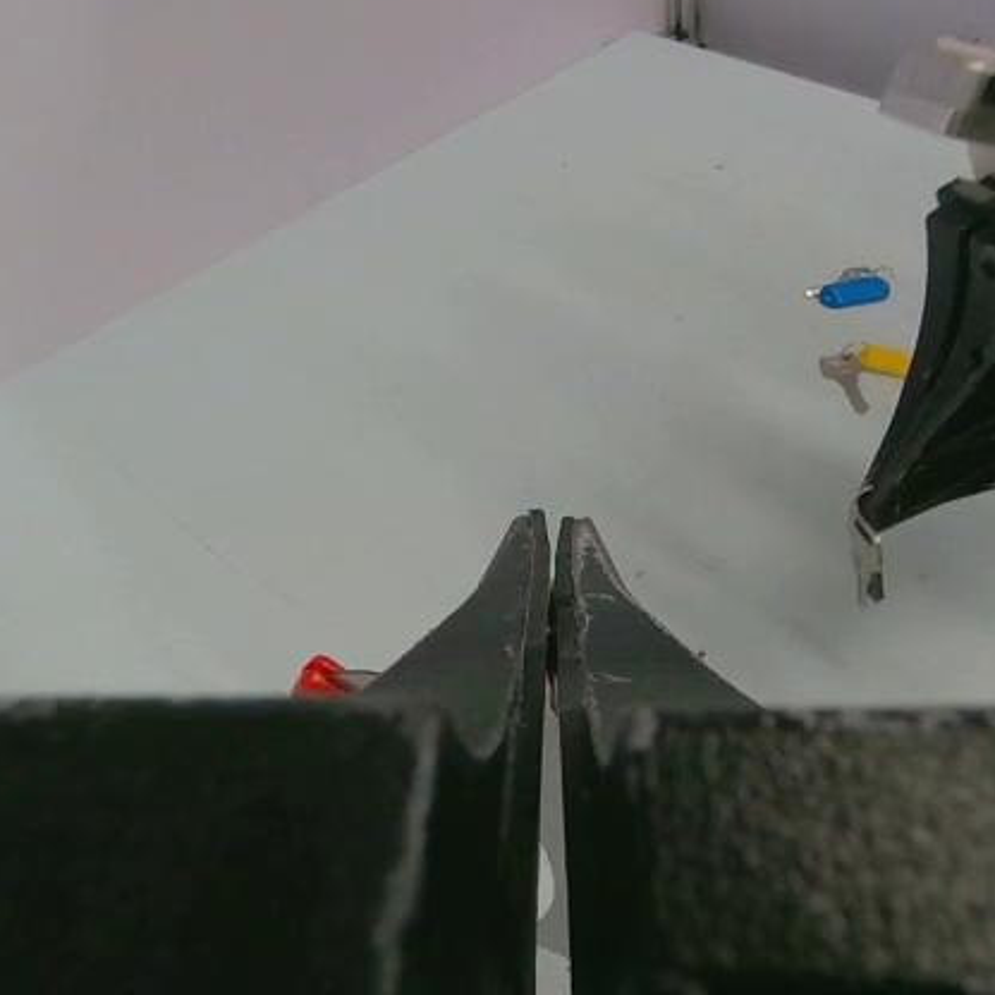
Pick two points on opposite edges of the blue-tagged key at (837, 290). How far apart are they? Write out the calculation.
Physical size ≈ 5.6 cm
Edge pixels: (809, 296), (889, 280)
Apparent size = √((889 − 809)² + (296 − 280)²) = 82 px
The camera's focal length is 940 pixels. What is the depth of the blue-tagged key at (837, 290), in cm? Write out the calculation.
Distance from the camera = focal length × physical size / apparent size = 940 × 5.6 / 82 = 64.2 cm
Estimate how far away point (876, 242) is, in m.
0.682
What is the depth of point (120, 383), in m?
0.655
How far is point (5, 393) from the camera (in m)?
0.660
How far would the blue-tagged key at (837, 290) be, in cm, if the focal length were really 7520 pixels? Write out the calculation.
Distance from the camera = focal length × physical size / apparent size = 7520 × 5.6 / 82 = 513.6 cm
